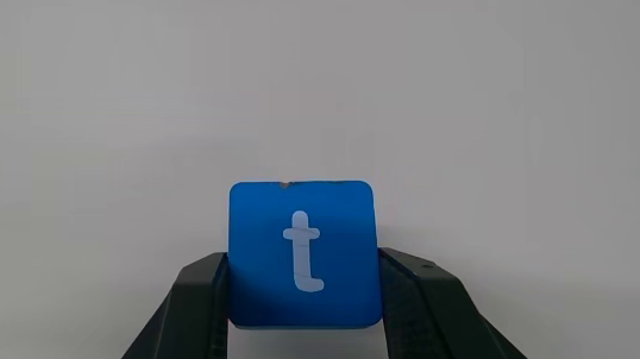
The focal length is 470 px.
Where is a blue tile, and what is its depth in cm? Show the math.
Position in the image: (302, 250)
Endpoints: (228, 254), (377, 254)
Size in the image = 377 - 228 = 149 px
Real size: about 3.0 cm
Distance = focal length * real size / size in the image = 470 * 3.0 / 149 = 9.5 cm
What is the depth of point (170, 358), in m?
0.07
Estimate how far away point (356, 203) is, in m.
0.10
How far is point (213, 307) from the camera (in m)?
0.07
